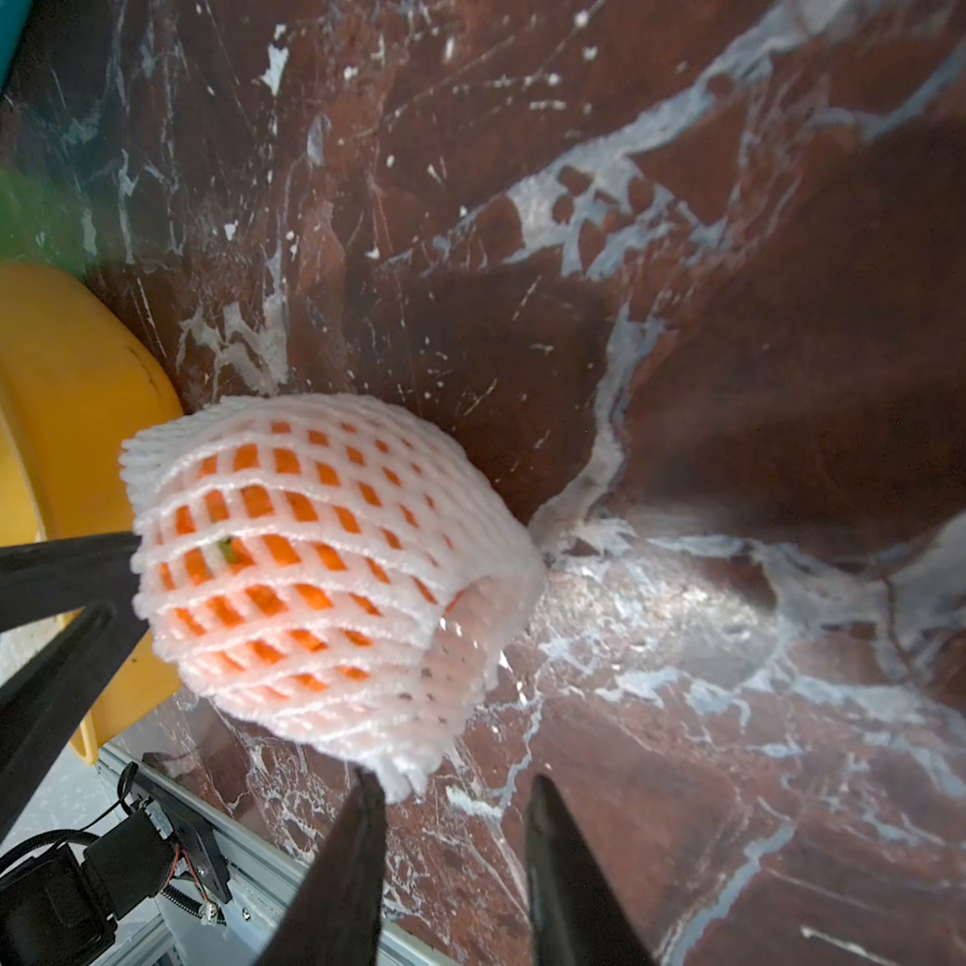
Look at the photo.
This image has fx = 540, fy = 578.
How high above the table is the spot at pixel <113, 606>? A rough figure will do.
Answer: 7 centimeters
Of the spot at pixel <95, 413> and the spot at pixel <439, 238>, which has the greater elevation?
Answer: The spot at pixel <95, 413>
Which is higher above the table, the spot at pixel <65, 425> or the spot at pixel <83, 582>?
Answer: The spot at pixel <83, 582>
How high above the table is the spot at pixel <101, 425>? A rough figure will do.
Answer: 4 centimeters
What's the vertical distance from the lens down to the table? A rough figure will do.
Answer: 11 centimeters
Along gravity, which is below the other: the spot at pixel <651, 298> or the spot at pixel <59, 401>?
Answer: The spot at pixel <651, 298>
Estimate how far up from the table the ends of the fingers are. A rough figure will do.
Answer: 6 centimeters
